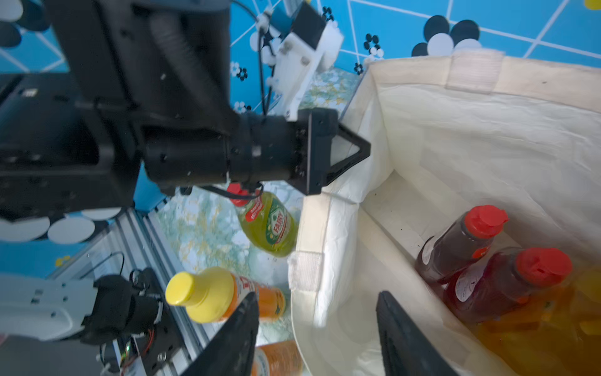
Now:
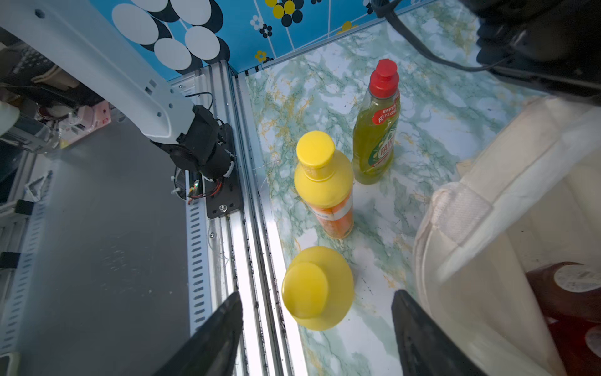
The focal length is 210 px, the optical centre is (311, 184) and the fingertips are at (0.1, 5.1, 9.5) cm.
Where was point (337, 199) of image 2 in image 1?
[222, 307]
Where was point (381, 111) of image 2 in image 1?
[249, 212]
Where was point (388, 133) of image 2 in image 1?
[270, 217]
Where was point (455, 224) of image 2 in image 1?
[306, 279]
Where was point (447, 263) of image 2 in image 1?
[318, 308]
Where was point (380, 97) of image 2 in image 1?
[241, 206]
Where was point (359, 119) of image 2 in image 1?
[241, 221]
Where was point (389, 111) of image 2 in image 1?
[256, 208]
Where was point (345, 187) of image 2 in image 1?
[224, 295]
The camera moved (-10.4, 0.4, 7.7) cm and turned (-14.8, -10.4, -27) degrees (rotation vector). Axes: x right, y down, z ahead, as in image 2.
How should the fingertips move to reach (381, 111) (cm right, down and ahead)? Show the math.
Match in image 1: (249, 212)
Lens distortion: small
Corrected for the turn = (249, 212) rotated by (14.8, 10.4, 27) degrees = (294, 137)
Parallax in x = 294 - 381 = -87 px
Pixels from centre = 294 - 311 = -17 px
Depth = (focal length * move right - pixels from centre * move ahead) / parallax = (210 * (-10.4) - (-17) * 7.7) / (-87) = (-2184 - (-130.9)) / (-87) = -2053.1 / (-87) = 23.6 cm
Right of the camera ~ 7.8 cm
Down from the camera ~ -7.6 cm
From the fingertips = (right, down, depth) - fingertips = (7.8, -7.6, 23.6) - (0.1, 5.1, 9.5) = (7.7, -12.7, 14.1) cm
Would the fingertips close on that exact spot? no
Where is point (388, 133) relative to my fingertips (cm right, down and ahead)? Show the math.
Match in image 1: (270, 217)
Lens distortion: small
Corrected for the turn = (270, 217) rotated by (14.8, 10.4, 27) degrees = (310, 151)
Parallax in x = 310 - 388 = -78 px
Pixels from centre = 310 - 311 = -1 px
Depth = (focal length * move right - pixels from centre * move ahead) / parallax = (210 * (-10.4) - (-1) * 7.7) / (-78) = (-2184 - (-7.7)) / (-78) = -2176.3 / (-78) = 27.9 cm
Right of the camera ~ 10.1 cm
Down from the camera ~ -6.3 cm
From the fingertips = (right, down, depth) - fingertips = (10.1, -6.3, 27.9) - (0.1, 5.1, 9.5) = (10.0, -11.4, 18.4) cm
Would the fingertips close on that exact spot? no
